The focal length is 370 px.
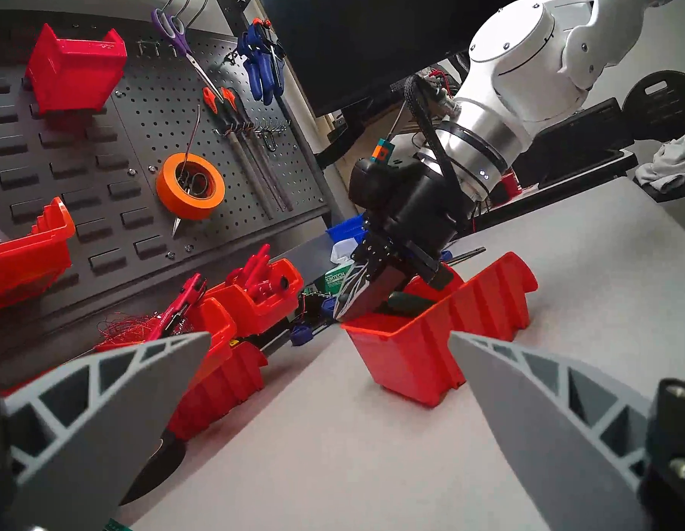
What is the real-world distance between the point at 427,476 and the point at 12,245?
15.18 inches

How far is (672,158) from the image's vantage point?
1.316m

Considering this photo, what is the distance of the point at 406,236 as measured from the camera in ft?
1.041

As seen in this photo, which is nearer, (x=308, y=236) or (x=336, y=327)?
(x=336, y=327)

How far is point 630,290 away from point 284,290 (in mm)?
380

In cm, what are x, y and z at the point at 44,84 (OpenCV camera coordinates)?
(-41.6, -24.8, 43.0)

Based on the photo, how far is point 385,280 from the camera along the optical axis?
34.1cm

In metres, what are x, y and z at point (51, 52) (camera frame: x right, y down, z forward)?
(-0.383, -0.275, 0.396)

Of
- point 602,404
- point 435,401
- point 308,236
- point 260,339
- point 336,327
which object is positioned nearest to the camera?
point 602,404

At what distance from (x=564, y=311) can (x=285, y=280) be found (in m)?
0.326

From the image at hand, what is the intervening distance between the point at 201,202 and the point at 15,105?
31.5 centimetres

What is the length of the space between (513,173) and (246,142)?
30.25 inches

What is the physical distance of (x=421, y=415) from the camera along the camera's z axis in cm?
29.9

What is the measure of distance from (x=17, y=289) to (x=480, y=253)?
68.5 centimetres

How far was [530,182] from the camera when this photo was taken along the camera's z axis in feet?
3.377

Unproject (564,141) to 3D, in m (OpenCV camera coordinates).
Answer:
(0.597, -0.323, 0.935)

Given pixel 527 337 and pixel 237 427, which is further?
pixel 237 427

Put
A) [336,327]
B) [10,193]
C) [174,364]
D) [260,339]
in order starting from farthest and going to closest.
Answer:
[260,339], [336,327], [10,193], [174,364]

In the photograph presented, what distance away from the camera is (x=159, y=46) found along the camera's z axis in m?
0.677

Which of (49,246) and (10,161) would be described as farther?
(10,161)

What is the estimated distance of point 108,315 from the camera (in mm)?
489

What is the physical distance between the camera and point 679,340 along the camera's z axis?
22.0cm

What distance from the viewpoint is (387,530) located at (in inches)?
7.94
